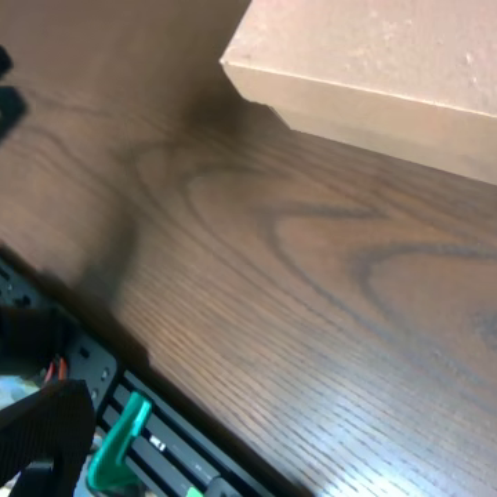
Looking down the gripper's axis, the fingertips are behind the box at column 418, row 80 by 17.9 centimetres.
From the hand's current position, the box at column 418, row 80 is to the right.
